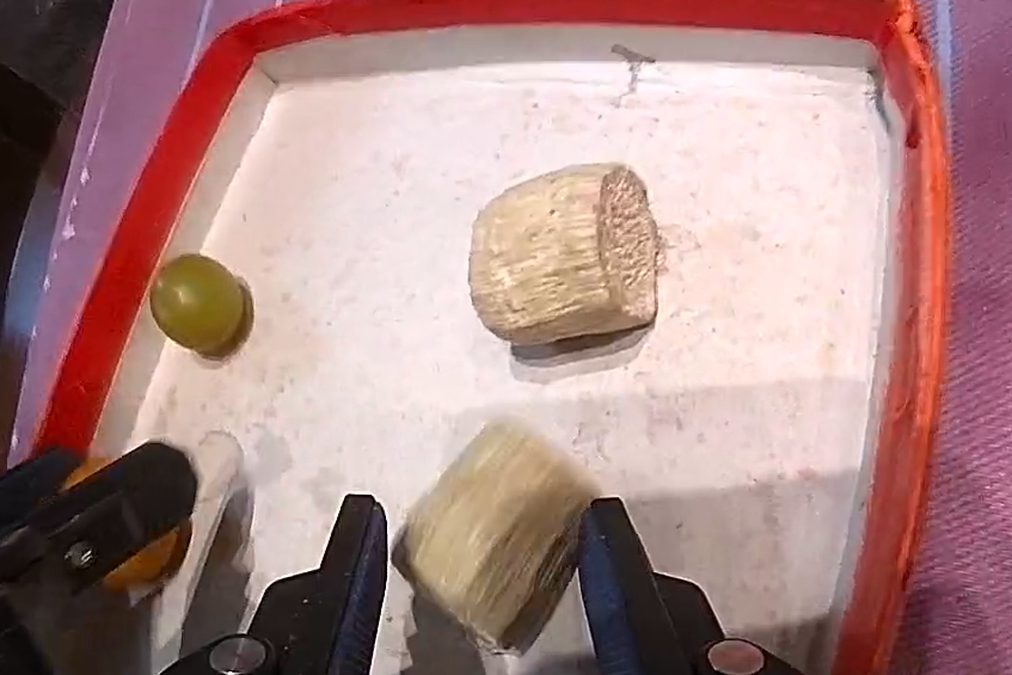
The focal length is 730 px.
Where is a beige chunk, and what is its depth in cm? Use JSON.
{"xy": [568, 243], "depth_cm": 12.7}
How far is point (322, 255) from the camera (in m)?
0.196
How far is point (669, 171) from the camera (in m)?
0.159
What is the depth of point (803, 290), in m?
0.136
